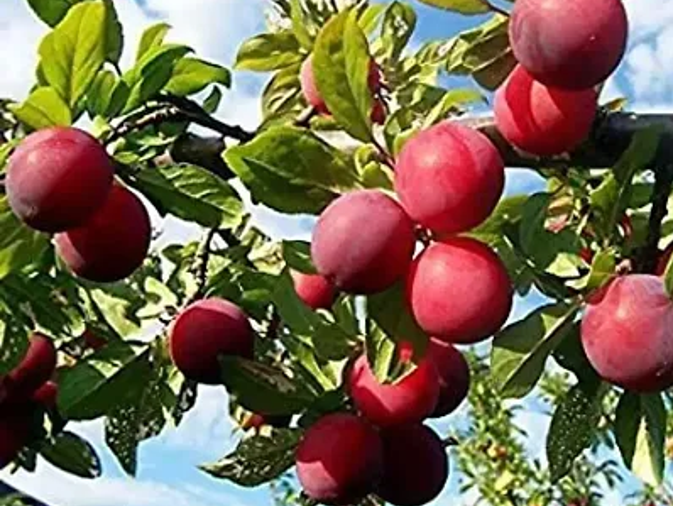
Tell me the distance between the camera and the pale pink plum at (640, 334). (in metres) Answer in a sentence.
From the viewpoint of this photo, the pale pink plum at (640, 334) is 0.729 metres away.
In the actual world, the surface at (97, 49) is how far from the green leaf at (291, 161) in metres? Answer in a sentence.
The 3D distance between the surface at (97, 49) and the green leaf at (291, 161) comes to 0.099 metres.
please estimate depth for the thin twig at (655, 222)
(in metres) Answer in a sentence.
From where the picture was taken, the thin twig at (655, 222) is about 0.758 metres away.
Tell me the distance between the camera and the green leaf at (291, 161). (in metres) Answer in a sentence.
The z-distance from the camera to the green leaf at (291, 161) is 0.755 metres.
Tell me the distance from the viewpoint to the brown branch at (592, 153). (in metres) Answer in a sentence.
The distance from the camera to the brown branch at (592, 153) is 0.772 metres.
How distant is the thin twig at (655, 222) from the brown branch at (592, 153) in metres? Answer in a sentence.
distance from the brown branch at (592, 153) to the thin twig at (655, 222) is roughly 0.038 metres
